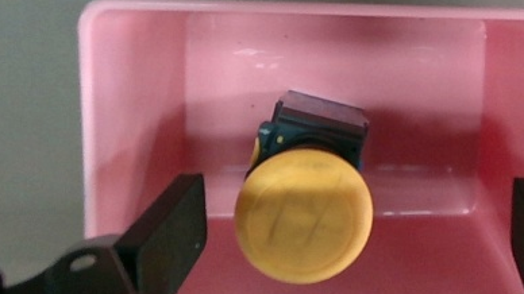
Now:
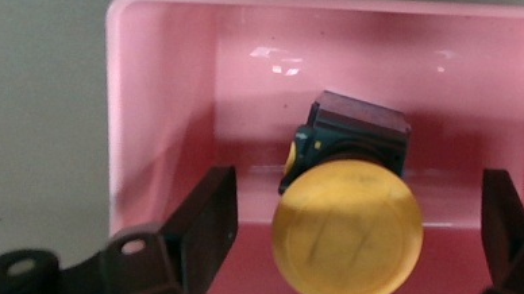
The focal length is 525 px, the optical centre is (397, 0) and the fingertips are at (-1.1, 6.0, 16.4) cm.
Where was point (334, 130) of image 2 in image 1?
[295, 125]
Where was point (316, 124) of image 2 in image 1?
[279, 120]
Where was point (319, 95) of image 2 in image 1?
[283, 94]
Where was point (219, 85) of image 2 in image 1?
[189, 87]
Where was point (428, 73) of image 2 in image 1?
[388, 72]
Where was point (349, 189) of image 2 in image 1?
[303, 174]
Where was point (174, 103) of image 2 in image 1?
[146, 106]
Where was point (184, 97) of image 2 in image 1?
[155, 100]
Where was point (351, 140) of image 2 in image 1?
[311, 134]
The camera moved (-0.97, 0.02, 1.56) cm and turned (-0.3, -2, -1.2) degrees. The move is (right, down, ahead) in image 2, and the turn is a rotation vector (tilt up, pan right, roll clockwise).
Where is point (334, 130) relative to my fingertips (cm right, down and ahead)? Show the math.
Match in image 1: (295, 125)
Lens distortion: small
With the camera's turn undone = (295, 125) rotated by (0.3, 2, 1.2) degrees = (311, 119)
Disparity in x = 311 - 334 = -23 px
Pixels from centre = 311 - 397 = -86 px
Depth = (focal length * move right - pixels from centre * move ahead) / disparity = (525 * (-0.97) - (-86) * 1.56) / (-23) = (-509.25 - (-134.16)) / (-23) = -375.09 / (-23) = 16.3 cm
Right of the camera = (x - centre x) * depth / focal length = (334 - 397) * 16.3 / 525 = -2.0 cm
Down from the camera = (y - centre y) * depth / focal length = (130 - 0) * 16.3 / 525 = 4.0 cm
Offset = (right, down, depth) - fingertips = (-2.0, 4.0, 16.3) - (-1.1, 6.0, 16.4) = (-0.9, -2.0, -0.1) cm
If I closed now, would that point be between the fingertips? no
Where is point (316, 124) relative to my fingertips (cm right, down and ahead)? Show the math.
Match in image 1: (279, 120)
Lens distortion: small
With the camera's turn undone = (279, 120) rotated by (0.3, 2, 1.2) degrees = (296, 114)
Disparity in x = 296 - 316 = -20 px
Pixels from centre = 296 - 397 = -101 px
Depth = (focal length * move right - pixels from centre * move ahead) / disparity = (525 * (-0.97) - (-101) * 1.56) / (-20) = (-509.25 - (-157.56)) / (-20) = -351.69 / (-20) = 17.6 cm
Right of the camera = (x - centre x) * depth / focal length = (316 - 397) * 17.6 / 525 = -2.7 cm
Down from the camera = (y - centre y) * depth / focal length = (124 - 0) * 17.6 / 525 = 4.2 cm
Offset = (right, down, depth) - fingertips = (-2.7, 4.2, 17.6) - (-1.1, 6.0, 16.4) = (-1.6, -1.8, 1.2) cm
If I closed now, would that point be between the fingertips? maybe
